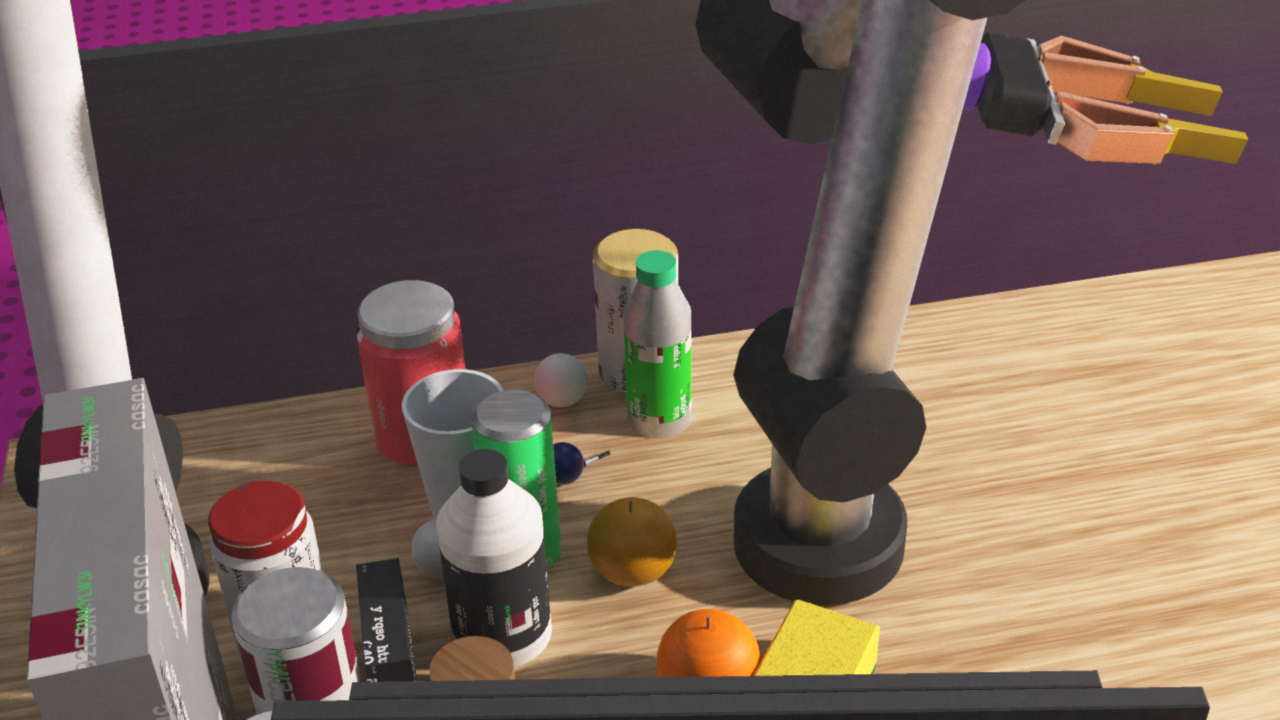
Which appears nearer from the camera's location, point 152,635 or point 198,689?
point 152,635

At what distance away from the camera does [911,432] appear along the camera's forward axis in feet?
3.317

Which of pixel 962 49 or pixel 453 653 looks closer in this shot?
pixel 962 49

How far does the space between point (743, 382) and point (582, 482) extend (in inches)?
7.49

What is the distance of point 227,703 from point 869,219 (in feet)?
1.638

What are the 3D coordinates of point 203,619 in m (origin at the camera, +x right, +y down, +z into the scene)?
(-0.261, 0.155, 0.935)

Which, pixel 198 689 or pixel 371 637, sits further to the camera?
pixel 371 637

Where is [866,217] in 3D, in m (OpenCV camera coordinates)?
(0.134, -0.084, 0.924)

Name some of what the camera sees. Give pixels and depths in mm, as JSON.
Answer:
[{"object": "box", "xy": [116, 571], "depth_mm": 739}, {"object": "can", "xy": [295, 638], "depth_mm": 901}]

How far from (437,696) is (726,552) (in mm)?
313

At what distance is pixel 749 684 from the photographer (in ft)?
2.833

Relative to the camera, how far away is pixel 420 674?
1.036 m

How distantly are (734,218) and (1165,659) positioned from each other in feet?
2.195

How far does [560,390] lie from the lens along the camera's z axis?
1228 mm

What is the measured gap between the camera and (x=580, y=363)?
1243 mm

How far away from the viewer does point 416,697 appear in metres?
0.863

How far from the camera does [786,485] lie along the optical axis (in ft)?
3.462

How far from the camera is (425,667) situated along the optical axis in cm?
104.1
